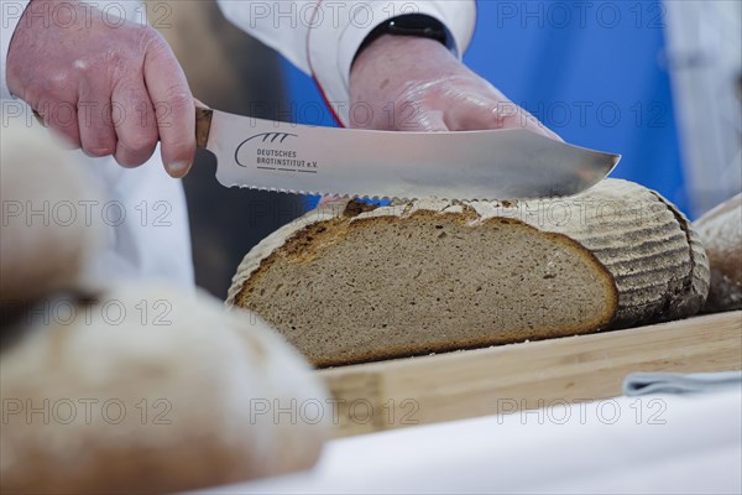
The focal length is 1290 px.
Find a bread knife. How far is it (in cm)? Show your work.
Position in the image: (397, 160)
Edge pixels: (200, 145), (609, 171)
Size in the image = √((609 - 200)² + (171 - 145)²) = 410 px
True size ≈ 21.2 cm
Depth = focal length × true size / size in the image = 1290 × 21.2 / 410 = 66.7 cm
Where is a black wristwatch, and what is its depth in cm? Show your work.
Position in the image: (411, 30)
Edge pixels: (366, 36), (447, 29)
Size in the image = √((447 - 366)² + (36 - 29)²) = 81 px
True size ≈ 5.5 cm
Depth = focal length × true size / size in the image = 1290 × 5.5 / 81 = 87.6 cm
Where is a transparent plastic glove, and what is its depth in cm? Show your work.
Position in the image: (427, 92)
Edge pixels: (350, 74), (558, 136)
Size in the image = √((558 - 350)² + (136 - 74)²) = 217 px
True size ≈ 13.9 cm
Depth = focal length × true size / size in the image = 1290 × 13.9 / 217 = 82.6 cm
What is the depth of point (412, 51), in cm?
85.7
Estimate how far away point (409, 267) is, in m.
0.712
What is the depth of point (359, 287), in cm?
71.4
